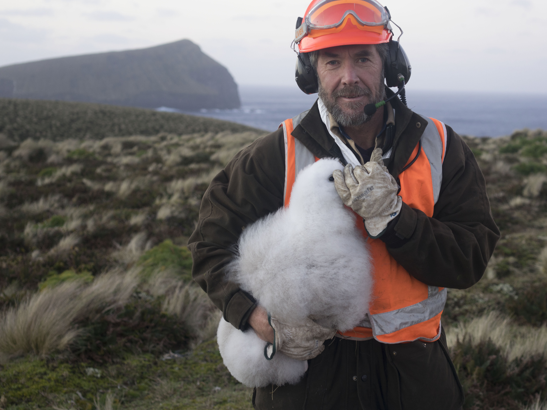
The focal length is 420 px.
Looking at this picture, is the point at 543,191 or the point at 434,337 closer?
the point at 434,337

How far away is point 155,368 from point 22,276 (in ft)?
8.55

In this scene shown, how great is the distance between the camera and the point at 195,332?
4.30m

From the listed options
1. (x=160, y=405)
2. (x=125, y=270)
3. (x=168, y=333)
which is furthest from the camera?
(x=125, y=270)

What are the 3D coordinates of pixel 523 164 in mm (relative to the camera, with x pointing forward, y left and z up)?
(12439, -7186, 1173)

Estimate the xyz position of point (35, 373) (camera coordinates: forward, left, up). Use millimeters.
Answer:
(3209, 1871, -1323)

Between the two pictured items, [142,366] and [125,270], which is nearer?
[142,366]

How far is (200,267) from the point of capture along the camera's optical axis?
6.25 ft

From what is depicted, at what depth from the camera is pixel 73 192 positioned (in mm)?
9657

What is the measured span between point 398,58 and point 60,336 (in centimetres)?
344

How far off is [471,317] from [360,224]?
138 inches

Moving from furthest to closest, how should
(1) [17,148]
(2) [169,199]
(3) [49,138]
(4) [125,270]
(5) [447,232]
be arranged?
(3) [49,138] → (1) [17,148] → (2) [169,199] → (4) [125,270] → (5) [447,232]

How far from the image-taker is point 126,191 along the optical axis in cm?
982

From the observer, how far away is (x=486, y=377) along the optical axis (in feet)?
11.0

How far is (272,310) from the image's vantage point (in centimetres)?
166

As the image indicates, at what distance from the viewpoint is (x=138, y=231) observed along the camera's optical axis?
719 centimetres

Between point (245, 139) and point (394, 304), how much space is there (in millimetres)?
17573

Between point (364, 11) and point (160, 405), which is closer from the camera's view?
point (364, 11)

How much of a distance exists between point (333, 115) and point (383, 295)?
2.75ft

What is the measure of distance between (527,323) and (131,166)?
38.1ft

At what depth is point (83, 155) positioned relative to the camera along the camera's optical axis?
14.8 meters

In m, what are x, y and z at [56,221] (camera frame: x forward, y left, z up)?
(7.46, 4.01, -0.30)

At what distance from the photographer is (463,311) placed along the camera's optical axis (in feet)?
15.7
